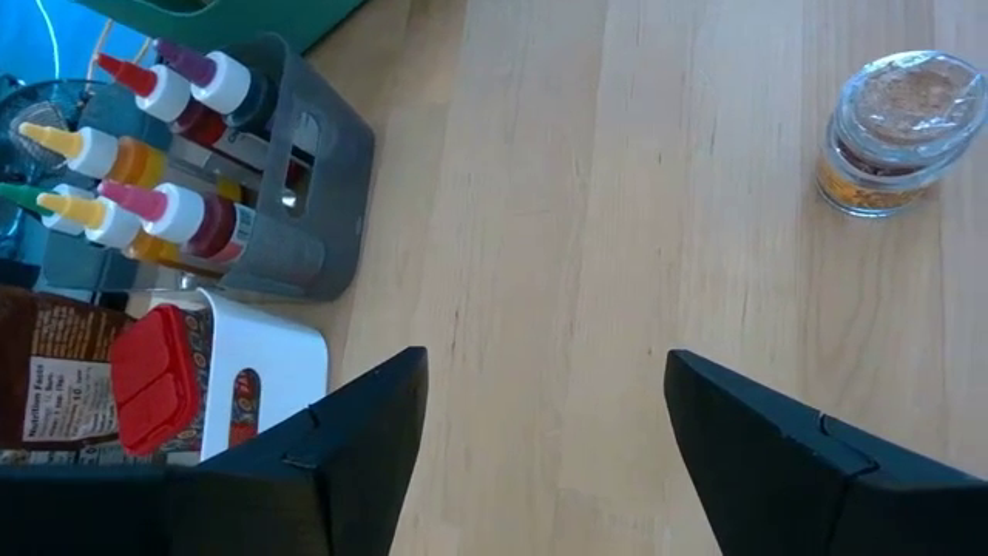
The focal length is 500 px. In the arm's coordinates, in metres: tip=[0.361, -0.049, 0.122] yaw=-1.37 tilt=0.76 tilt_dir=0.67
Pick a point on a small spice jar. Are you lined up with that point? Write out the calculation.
Small spice jar: at (906, 118)
Spot straight below the gripper: (638, 408)
Gap right in the picture ≈ 0.099 m
Gap up in the picture ≈ 0.082 m
Picture right, in the arm's axes = (cos(yaw), sin(yaw)) = (cos(-1.37), sin(-1.37)) = (0.199, -0.980)
Picture up, in the arm's axes = (-sin(yaw), cos(yaw)) = (0.980, 0.199)
Move = gap right · picture right + gap up · picture up = 0.099 · (0.199, -0.980) + 0.082 · (0.980, 0.199) = (0.100, -0.081) m
Target = tip + move = (0.361, -0.049) + (0.100, -0.081) = (0.461, -0.130) m
Length of the move = √(0.100² + (-0.081)²) = 0.129 m
Lined up (within 0.02 m)? 0.129 ≥ 0.02, so no
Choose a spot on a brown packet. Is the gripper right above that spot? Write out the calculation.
Brown packet: at (59, 331)
Spot straight below the gripper: (638, 408)
Gap right in the picture ≈ -0.270 m
Gap up in the picture ≈ 0.039 m
Picture right, in the arm's axes = (cos(yaw), sin(yaw)) = (cos(-1.37), sin(-1.37)) = (0.199, -0.980)
Picture up, in the arm's axes = (-sin(yaw), cos(yaw)) = (0.980, 0.199)
Move = gap right · picture right + gap up · picture up = -0.270 · (0.199, -0.980) + 0.039 · (0.980, 0.199) = (-0.016, 0.272) m
Target = tip + move = (0.361, -0.049) + (-0.016, 0.272) = (0.345, 0.223) m
Length of the move = √((-0.016)² + 0.272²) = 0.272 m
Lined up (within 0.02 m)? 0.272 ≥ 0.02, so no
